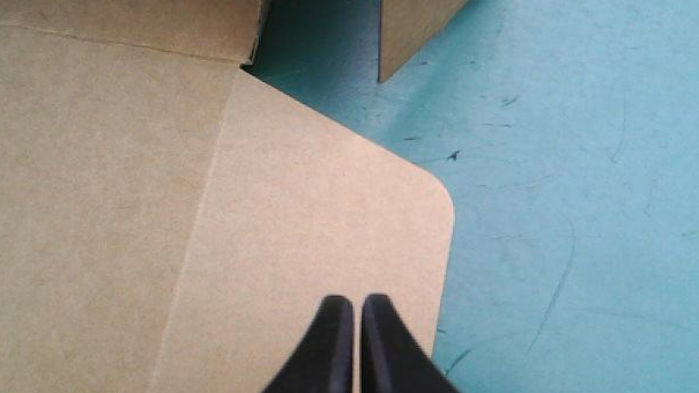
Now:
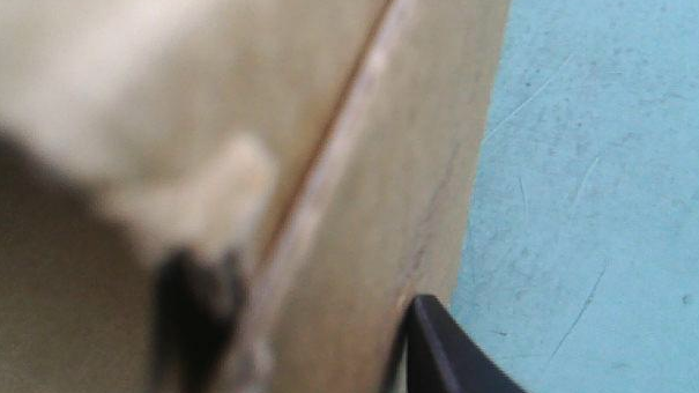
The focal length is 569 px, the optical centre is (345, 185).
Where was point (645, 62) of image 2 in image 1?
out of view
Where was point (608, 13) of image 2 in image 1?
out of view
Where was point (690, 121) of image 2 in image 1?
out of view
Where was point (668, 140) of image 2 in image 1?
out of view
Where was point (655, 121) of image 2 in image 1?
out of view
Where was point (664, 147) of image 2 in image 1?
out of view
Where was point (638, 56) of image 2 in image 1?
out of view
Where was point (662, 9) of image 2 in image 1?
out of view
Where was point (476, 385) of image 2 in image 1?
on the gripper
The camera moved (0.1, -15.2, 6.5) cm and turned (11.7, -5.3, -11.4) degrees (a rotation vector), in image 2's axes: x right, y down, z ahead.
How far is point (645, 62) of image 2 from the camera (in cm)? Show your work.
Same point in image 1: out of view, so can't triangulate
Depth ≈ 28.2 cm
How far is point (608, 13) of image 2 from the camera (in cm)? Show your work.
Same point in image 1: out of view, so can't triangulate
Depth ≈ 29.7 cm
